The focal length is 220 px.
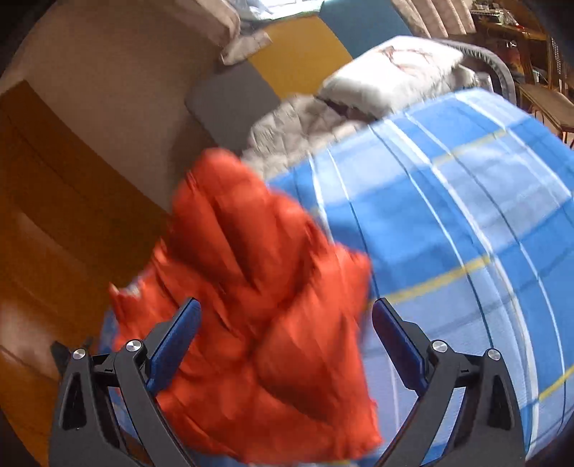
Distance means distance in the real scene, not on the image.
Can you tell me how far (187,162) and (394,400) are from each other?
162.4 centimetres

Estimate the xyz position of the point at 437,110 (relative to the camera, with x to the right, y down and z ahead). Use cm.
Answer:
(27.0, -23.2, 27.9)

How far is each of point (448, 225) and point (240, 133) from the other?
95.6cm

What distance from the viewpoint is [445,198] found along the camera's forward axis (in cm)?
21.6

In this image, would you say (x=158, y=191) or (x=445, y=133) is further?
(x=158, y=191)

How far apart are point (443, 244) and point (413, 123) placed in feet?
0.779

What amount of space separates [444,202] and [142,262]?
168.8 centimetres

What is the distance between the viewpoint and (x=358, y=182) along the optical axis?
316 mm

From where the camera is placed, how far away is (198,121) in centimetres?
90.7

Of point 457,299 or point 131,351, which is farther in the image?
point 457,299

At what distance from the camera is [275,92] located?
80.7 cm

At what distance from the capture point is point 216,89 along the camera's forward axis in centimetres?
80.7

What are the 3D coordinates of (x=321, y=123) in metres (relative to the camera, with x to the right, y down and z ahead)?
(0.126, -0.420, 0.724)

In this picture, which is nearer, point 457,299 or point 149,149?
point 457,299

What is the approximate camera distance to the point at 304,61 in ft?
2.324

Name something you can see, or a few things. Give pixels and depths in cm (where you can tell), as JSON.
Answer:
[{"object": "jacket", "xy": [258, 305]}, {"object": "white cushion", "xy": [394, 75], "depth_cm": 43.7}, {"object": "sheet", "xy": [466, 223], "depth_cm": 18.5}]

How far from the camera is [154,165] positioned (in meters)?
1.374

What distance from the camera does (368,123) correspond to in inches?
21.59
